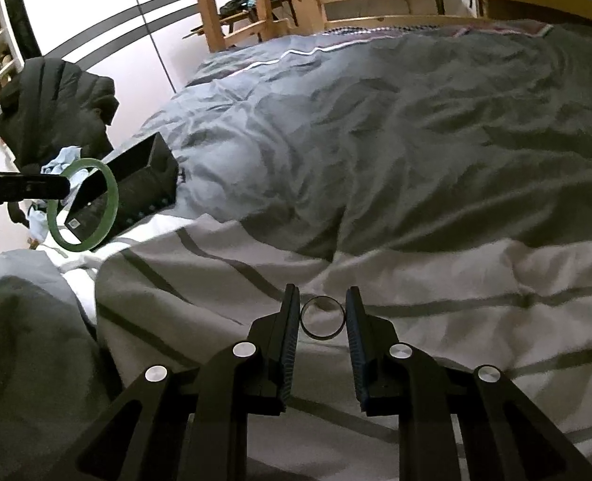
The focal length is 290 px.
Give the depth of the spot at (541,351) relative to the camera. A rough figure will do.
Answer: Approximately 12 cm.
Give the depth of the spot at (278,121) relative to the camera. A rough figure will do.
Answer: Approximately 39 cm.
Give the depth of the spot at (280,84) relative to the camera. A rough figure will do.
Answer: Approximately 49 cm.
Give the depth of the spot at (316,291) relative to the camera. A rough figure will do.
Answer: Approximately 23 cm.
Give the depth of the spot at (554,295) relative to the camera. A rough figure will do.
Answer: Approximately 14 cm.
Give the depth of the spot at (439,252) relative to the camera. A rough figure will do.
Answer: Approximately 20 cm.
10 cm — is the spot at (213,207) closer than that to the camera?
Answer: Nope.
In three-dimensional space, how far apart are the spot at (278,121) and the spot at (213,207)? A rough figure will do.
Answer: Approximately 17 cm.
